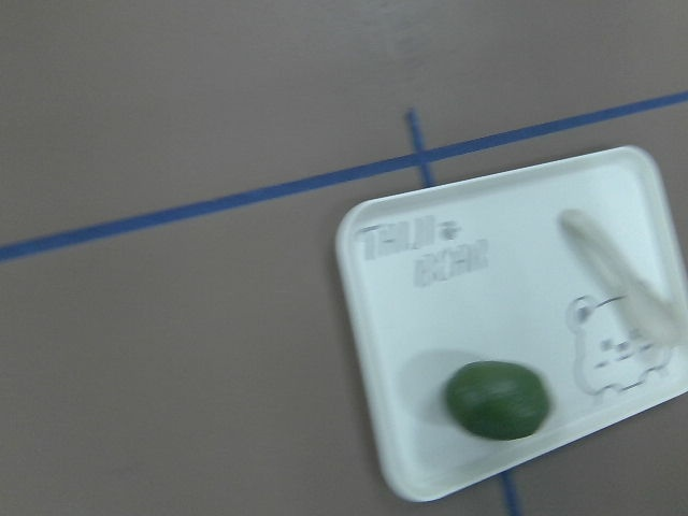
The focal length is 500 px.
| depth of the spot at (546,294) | 0.419 m |
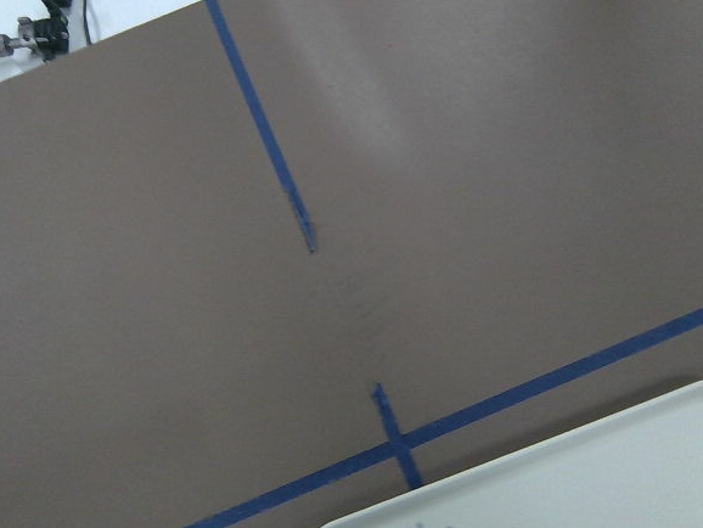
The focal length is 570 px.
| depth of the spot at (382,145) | 0.447 m |
